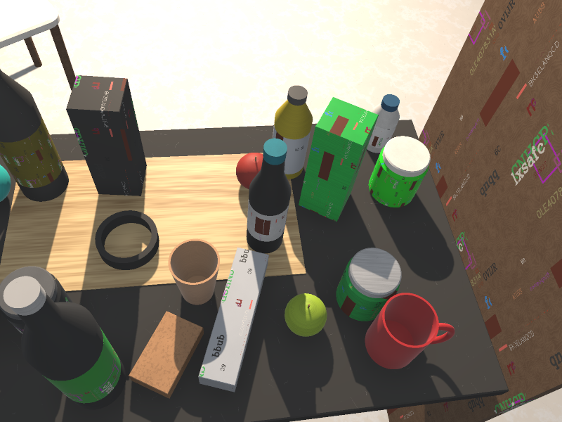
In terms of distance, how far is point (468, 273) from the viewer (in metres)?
0.909

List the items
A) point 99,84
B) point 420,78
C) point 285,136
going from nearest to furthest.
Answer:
1. point 99,84
2. point 285,136
3. point 420,78

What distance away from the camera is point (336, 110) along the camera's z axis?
0.726 metres

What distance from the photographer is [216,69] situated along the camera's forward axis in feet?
6.815

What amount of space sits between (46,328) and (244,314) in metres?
0.297

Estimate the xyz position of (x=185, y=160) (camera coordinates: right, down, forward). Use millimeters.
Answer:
(-172, -90, 903)

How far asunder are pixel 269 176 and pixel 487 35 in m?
0.437

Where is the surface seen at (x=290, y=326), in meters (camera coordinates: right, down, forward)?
(0.014, 0.165, 0.722)

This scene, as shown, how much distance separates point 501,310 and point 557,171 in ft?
0.856

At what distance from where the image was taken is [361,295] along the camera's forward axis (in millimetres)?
703

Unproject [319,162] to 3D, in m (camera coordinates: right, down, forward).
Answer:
(0.058, -0.074, 0.761)

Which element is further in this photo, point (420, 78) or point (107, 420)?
point (420, 78)

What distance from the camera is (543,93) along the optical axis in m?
0.681

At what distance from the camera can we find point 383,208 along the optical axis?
0.887 meters

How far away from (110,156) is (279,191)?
273mm

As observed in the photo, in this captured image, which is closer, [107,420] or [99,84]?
[107,420]

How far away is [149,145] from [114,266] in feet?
0.815

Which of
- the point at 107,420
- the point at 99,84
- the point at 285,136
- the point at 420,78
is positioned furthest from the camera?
the point at 420,78

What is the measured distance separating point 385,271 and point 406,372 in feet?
0.515

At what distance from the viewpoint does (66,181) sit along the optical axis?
845 millimetres

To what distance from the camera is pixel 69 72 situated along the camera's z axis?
164.5 cm

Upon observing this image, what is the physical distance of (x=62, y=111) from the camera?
6.191 ft

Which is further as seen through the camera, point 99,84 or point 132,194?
point 132,194
